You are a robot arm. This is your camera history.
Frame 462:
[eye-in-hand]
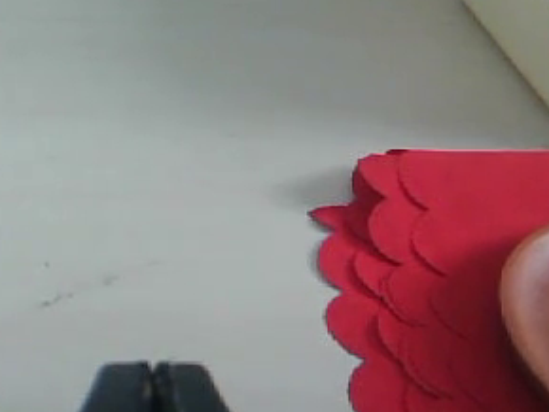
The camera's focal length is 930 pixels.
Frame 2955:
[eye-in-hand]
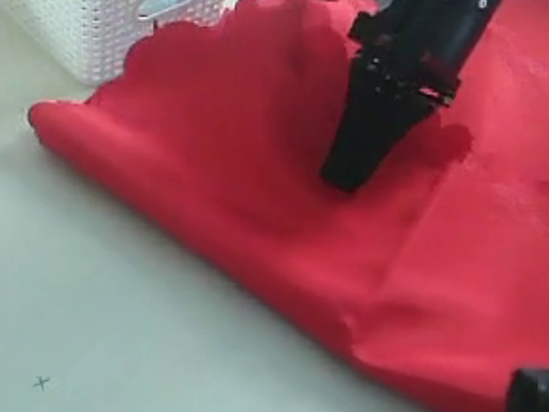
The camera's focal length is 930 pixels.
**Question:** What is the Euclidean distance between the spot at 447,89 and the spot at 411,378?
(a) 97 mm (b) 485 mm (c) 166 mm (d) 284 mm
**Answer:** c

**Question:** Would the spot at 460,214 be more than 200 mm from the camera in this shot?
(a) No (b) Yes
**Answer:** b

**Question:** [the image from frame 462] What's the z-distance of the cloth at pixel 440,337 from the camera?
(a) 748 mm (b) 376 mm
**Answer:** b

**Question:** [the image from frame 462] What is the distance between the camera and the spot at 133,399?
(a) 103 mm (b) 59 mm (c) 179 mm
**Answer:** a

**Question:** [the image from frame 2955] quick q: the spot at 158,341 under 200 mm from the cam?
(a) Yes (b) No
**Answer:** b

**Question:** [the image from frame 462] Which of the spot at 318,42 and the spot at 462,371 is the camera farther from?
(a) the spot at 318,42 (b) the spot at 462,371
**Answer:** a

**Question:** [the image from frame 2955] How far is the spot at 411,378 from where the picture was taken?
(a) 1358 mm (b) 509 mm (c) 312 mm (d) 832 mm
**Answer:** b

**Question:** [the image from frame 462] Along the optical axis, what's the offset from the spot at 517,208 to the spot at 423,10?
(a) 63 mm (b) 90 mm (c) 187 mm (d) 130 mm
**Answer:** c

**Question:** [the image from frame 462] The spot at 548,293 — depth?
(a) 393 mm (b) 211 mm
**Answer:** a

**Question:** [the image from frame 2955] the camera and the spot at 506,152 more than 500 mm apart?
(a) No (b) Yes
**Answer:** b

